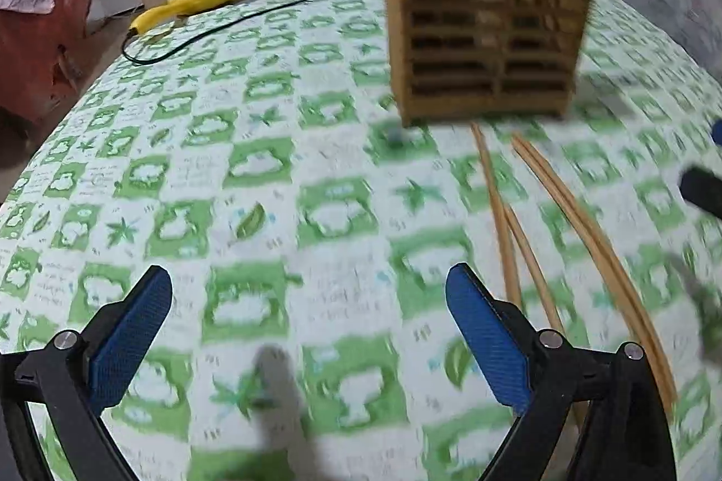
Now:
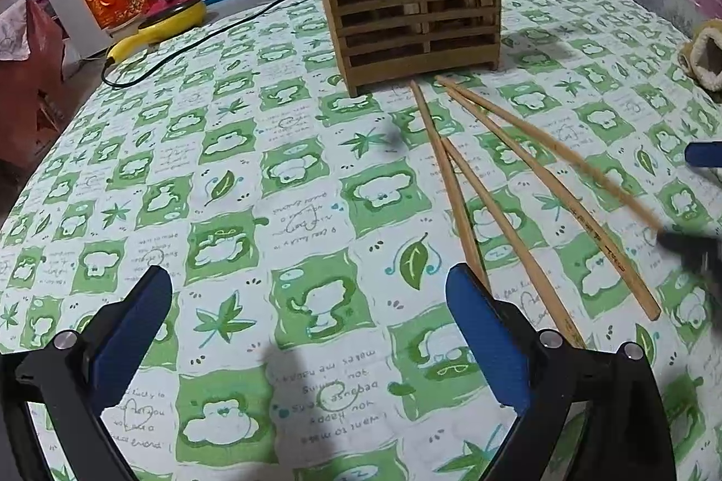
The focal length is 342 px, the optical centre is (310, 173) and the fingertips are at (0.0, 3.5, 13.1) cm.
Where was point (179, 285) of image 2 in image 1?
[193, 344]
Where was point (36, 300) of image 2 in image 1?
[30, 317]
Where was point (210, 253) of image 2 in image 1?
[231, 310]
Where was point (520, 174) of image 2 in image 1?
[578, 262]
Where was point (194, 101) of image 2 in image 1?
[221, 99]
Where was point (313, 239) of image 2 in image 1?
[353, 313]
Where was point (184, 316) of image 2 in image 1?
[199, 383]
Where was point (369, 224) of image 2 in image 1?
[417, 305]
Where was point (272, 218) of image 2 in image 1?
[307, 277]
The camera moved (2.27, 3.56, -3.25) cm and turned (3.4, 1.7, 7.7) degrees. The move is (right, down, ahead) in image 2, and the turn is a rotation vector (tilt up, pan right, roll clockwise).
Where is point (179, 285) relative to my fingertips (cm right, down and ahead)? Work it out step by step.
Same point in image 1: (193, 344)
Lens distortion: too large to triangulate
Depth by eye ≈ 16.7 cm
Right of the camera ≈ -7.0 cm
Down from the camera ≈ 6.0 cm
From the fingertips = (right, down, depth) - fingertips = (-7.0, 6.0, 16.7) - (0.0, 3.5, 13.1) = (-7.0, 2.5, 3.6) cm
Between the fingers? no
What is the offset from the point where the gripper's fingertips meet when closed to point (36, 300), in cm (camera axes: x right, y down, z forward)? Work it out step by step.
Same point in image 1: (30, 317)
Lens distortion: too large to triangulate
Depth by eye ≈ 17.2 cm
Right of the camera ≈ -19.4 cm
Down from the camera ≈ 9.0 cm
From the fingertips = (right, down, depth) - fingertips = (-19.4, 9.0, 17.2) - (0.0, 3.5, 13.1) = (-19.4, 5.5, 4.1) cm
Between the fingers? no
